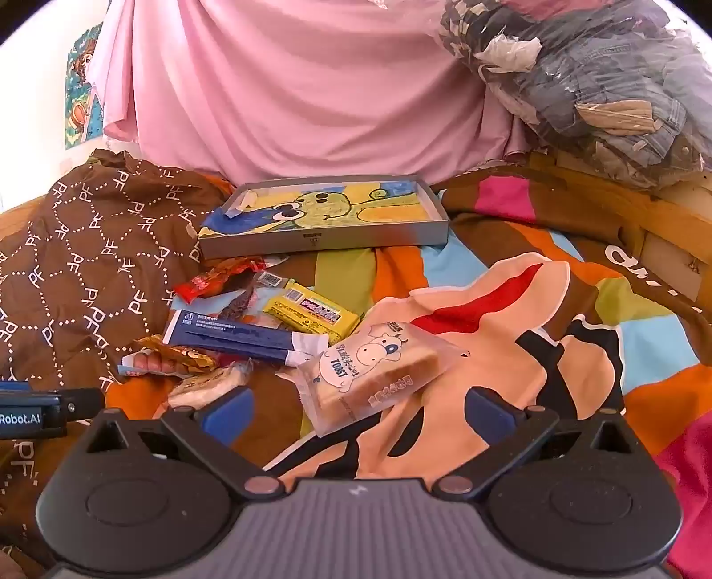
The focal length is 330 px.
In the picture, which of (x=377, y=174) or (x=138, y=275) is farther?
(x=377, y=174)

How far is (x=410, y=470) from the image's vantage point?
191 millimetres

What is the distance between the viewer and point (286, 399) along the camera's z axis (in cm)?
25.8

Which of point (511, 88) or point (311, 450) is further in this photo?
point (511, 88)

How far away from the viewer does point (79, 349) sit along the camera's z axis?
0.843ft

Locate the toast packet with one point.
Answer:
(374,370)

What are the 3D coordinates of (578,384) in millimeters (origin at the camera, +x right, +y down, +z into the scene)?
(161, 55, 200)

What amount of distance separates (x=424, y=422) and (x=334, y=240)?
0.27m

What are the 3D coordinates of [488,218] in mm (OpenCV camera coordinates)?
(184, -131, 434)

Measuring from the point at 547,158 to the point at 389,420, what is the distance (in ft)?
2.30

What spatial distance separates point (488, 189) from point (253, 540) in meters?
0.49

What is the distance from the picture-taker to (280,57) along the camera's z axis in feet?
1.69

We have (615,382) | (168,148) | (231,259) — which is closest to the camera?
(615,382)

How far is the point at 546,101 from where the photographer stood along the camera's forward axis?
38.5 cm

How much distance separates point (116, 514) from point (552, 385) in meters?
0.25

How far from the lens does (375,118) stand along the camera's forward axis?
0.57 metres

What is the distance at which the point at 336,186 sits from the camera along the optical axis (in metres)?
0.61

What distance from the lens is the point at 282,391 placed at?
0.869 feet
